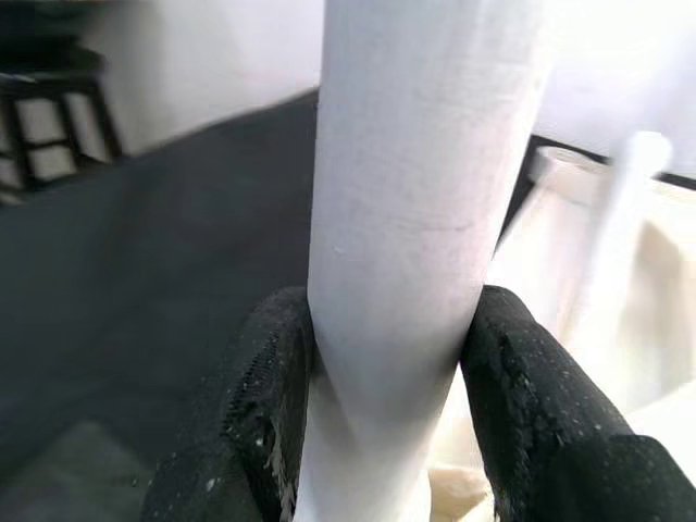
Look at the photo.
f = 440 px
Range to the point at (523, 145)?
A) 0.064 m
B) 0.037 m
A
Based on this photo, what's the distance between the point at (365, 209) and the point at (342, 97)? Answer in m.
0.016 m
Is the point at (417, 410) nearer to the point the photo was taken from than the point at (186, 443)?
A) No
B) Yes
A
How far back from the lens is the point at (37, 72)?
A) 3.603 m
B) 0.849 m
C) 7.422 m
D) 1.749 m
B
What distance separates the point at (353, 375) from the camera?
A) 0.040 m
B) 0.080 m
B
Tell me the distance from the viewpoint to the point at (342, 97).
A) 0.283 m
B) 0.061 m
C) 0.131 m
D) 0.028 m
B
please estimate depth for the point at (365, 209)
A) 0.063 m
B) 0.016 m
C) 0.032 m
A
